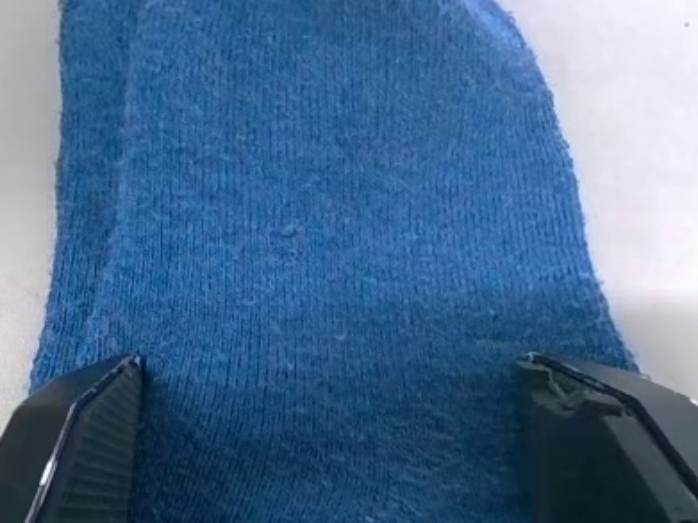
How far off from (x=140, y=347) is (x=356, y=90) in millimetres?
57

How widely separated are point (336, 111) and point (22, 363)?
6.5 cm

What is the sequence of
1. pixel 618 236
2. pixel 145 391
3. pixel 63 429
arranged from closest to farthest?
1. pixel 63 429
2. pixel 145 391
3. pixel 618 236

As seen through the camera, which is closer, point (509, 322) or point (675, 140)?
point (509, 322)

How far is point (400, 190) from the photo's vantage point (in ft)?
0.375

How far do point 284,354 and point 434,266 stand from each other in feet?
0.088

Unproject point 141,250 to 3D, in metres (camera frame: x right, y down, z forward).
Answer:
(-0.031, -0.002, 0.102)

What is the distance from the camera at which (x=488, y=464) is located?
0.096 m

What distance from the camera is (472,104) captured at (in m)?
0.123

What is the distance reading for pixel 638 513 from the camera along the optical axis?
70 mm

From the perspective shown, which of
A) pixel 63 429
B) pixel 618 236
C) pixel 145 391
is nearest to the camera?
pixel 63 429

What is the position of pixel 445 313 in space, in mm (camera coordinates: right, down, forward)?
(14, 8, 104)

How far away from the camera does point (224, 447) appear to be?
91mm

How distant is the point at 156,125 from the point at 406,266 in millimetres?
45

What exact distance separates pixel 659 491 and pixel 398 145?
0.222ft

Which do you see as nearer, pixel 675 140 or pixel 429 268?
pixel 429 268

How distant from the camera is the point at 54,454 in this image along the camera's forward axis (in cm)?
6.5

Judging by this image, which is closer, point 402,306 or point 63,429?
point 63,429

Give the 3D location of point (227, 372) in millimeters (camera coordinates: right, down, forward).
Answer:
(-17, 15, 95)

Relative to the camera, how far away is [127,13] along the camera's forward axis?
0.412 ft

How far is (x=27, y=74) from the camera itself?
0.418ft

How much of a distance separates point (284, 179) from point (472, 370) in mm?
41

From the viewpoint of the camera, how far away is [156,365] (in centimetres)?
9.4
